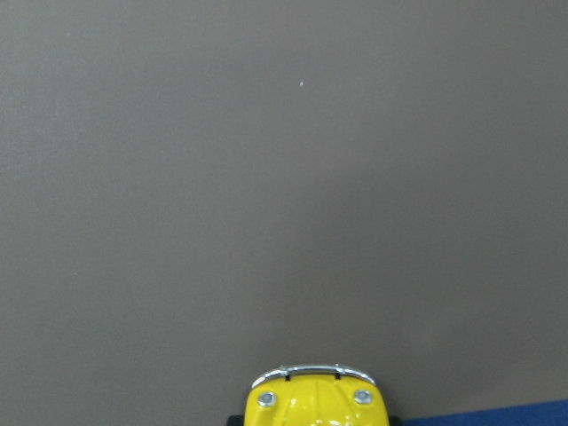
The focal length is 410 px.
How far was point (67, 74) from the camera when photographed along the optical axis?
17.8 centimetres

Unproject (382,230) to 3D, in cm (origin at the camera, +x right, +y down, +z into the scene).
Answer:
(4.0, 0.6, 16.9)

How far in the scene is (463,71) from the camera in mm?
180

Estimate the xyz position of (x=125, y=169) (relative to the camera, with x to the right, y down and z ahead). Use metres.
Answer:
(-0.066, -0.019, 0.172)

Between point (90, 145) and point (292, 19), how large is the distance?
103mm

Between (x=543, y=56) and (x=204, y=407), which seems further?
(x=543, y=56)

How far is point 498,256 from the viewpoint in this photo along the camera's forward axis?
168 mm

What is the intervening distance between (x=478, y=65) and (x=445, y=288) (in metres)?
0.099

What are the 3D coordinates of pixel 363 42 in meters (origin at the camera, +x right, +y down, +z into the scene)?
(0.035, -0.076, 0.182)

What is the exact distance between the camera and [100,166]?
0.172m

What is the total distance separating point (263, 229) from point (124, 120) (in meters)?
0.075

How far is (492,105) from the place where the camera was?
178mm

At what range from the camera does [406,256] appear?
168 millimetres

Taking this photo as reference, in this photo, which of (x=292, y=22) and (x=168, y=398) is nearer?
(x=168, y=398)

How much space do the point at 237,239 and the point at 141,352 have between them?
5.8cm

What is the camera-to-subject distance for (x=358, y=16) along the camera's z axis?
18.4 cm

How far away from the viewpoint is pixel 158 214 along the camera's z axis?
6.67 inches

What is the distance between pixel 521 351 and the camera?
0.162 meters

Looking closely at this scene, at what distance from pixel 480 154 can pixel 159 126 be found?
0.137 m

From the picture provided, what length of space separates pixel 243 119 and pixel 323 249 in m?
0.065
